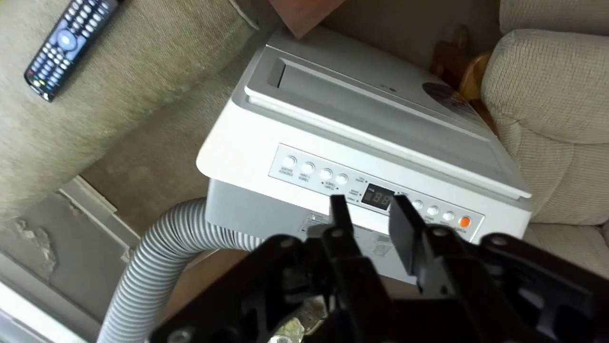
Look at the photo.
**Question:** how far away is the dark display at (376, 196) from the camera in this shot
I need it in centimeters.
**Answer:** 48.2 cm.

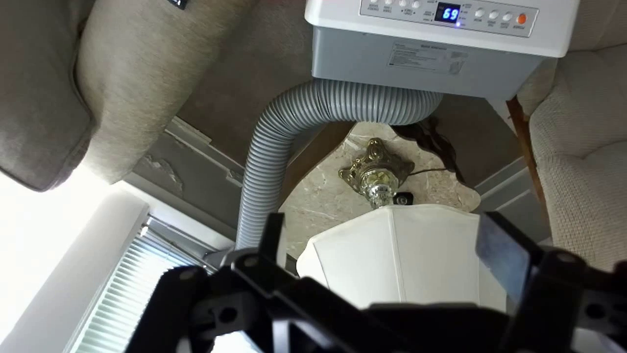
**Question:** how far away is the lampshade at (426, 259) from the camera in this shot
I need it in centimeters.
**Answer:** 67.1 cm.

